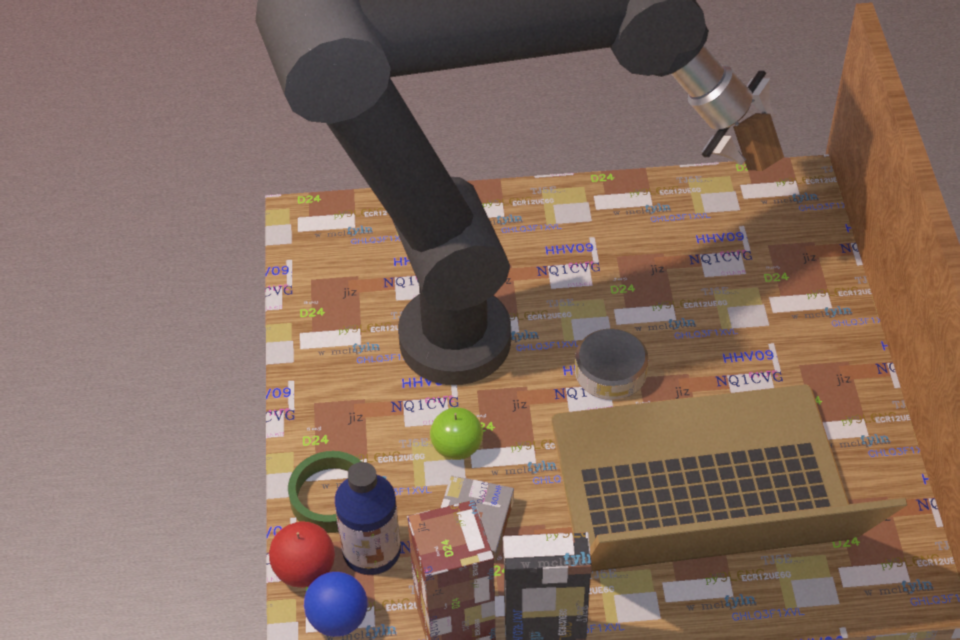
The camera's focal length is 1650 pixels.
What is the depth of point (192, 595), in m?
2.522
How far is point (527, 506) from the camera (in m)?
1.838
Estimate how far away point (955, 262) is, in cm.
173.1
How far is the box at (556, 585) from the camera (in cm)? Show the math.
Actual span ≈ 8.4 cm
Opposite edges: (504, 586), (589, 585)
Span in the image = sqrt((589 - 504)^2 + (586 - 585)^2) = 85 px
Depth = focal length * actual span / span in the image = 1650 * 8.4 / 85 = 163.1 cm
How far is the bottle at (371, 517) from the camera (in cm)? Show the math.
Actual span ≈ 6.2 cm
Opposite edges: (338, 522), (397, 514)
Span in the image = sqrt((397 - 338)^2 + (522 - 514)^2) = 60 px
Depth = focal length * actual span / span in the image = 1650 * 6.2 / 60 = 170.5 cm
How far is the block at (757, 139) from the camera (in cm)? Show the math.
Actual span ≈ 6.2 cm
Opposite edges: (750, 116), (767, 167)
Span in the image = sqrt((767 - 750)^2 + (167 - 116)^2) = 54 px
Depth = focal length * actual span / span in the image = 1650 * 6.2 / 54 = 189.4 cm
